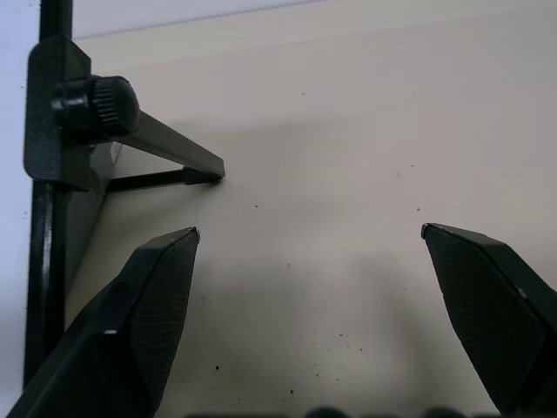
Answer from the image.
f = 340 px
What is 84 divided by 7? 12
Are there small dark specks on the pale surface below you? Yes, small dark specks are scattered across the pale surface.
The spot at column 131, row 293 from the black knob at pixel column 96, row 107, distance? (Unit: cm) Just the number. 4.7
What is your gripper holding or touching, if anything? Your gripper doesn't appear to be holding anything; its jaws are open and empty.
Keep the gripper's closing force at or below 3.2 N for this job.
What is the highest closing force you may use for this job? You may use a closing force of up to 3.2 N.
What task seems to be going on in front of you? Unclear; perhaps approaching a black stand
